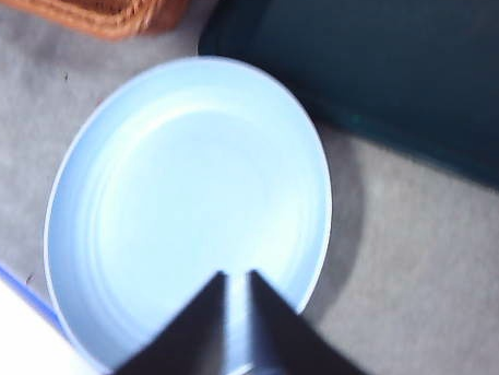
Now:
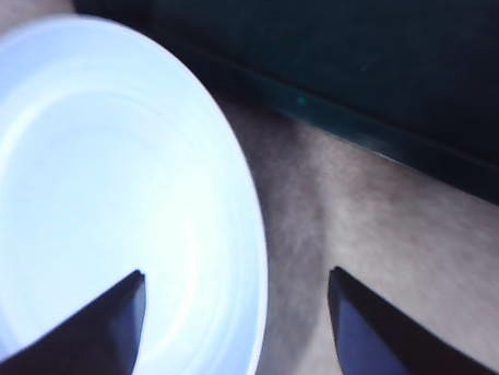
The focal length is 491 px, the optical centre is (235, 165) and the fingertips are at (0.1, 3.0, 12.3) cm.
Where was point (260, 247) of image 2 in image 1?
[327, 217]
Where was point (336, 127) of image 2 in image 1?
[378, 136]
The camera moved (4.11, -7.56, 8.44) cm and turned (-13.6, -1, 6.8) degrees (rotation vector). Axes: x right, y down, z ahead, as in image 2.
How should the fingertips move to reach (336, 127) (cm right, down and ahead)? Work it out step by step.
In image 1: (378, 136)
Lens distortion: small
Without the rotation = (378, 136) rotated by (13.6, 1, -6.8) degrees = (383, -4)
Disparity in y = -4 − 127 = -131 px
Pixels from centre = -4 − 165 = -169 px
Depth = (focal length × move down − pixels from centre × move ahead) / disparity = (491 × (-7.56) − (-169) × 8.44) / (-131) = (-3711.96 − (-1426.36)) / (-131) = -2285.6 / (-131) = 17.4 cm
Right of the camera = (x − centre x) × depth / focal length = (336 − 235) × 17.4 / 491 = 3.6 cm
Down from the camera = (y − centre y) × depth / focal length = (127 − 165) × 17.4 / 491 = -1.3 cm
Offset = (right, down, depth) − fingertips = (3.6, -1.3, 17.4) − (0.1, 3.0, 12.3) = (3.5, -4.3, 5.1) cm
Between the fingers? no
